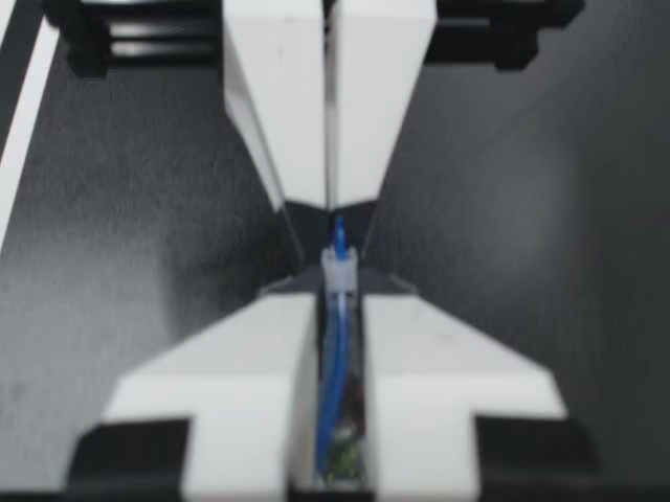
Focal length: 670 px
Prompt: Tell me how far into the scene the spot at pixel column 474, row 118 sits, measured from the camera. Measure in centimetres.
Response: 35.2 centimetres

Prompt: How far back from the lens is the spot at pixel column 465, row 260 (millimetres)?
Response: 319 millimetres

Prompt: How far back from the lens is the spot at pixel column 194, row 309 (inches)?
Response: 11.5 inches

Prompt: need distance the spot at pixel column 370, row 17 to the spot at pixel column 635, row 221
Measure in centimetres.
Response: 24.1 centimetres

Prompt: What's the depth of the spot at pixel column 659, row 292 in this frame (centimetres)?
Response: 32.4 centimetres

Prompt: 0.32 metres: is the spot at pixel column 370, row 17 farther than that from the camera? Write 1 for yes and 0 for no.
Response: 0

